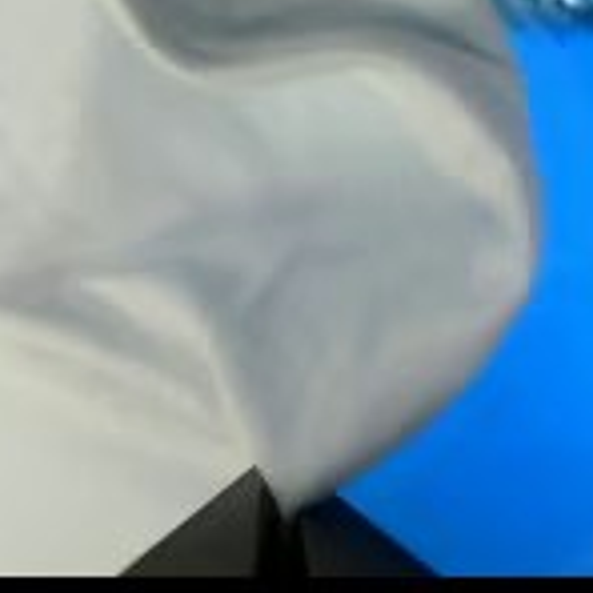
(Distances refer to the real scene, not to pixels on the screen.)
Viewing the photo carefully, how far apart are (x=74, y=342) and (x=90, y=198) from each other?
0.039 metres

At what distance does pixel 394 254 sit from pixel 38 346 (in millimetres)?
96

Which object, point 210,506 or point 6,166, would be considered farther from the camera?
point 6,166

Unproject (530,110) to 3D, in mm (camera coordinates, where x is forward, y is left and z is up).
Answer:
(148, -36, 29)

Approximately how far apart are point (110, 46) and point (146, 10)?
1.2 cm

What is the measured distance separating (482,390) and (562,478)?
0.021m

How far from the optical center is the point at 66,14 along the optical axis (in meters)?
0.175

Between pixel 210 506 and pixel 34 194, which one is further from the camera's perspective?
pixel 34 194

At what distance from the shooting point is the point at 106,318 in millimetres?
202

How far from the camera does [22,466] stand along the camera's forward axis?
0.236 m

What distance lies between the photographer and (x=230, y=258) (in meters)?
0.178

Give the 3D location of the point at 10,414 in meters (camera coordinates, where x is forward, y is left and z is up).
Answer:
(0.230, 0.073, -0.030)

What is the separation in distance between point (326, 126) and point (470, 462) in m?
0.069

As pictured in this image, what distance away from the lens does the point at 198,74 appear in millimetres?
165

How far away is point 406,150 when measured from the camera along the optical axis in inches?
6.10

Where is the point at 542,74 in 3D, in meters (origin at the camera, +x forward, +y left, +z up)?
(0.145, -0.037, 0.034)

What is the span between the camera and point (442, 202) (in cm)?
15.6

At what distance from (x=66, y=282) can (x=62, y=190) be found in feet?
0.074

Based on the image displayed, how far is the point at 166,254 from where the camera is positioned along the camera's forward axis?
186 mm

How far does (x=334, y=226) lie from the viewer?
0.166 meters
